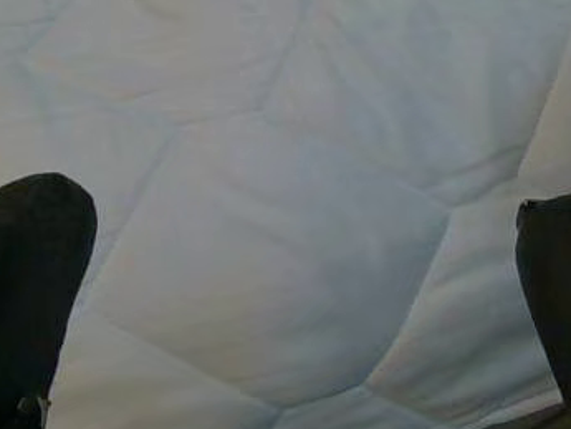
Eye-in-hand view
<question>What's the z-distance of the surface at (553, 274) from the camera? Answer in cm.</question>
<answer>Roughly 9.3 cm.</answer>
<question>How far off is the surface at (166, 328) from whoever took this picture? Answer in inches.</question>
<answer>Depth: 10.2 in.</answer>
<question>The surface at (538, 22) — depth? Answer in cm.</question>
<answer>Looks like 31.0 cm.</answer>
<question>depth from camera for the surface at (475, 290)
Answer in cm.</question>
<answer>Roughly 29.4 cm from the viewpoint.</answer>
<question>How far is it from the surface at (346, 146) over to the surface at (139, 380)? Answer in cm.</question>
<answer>My estimate is 12.4 cm.</answer>
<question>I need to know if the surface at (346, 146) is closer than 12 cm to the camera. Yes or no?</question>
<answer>no</answer>
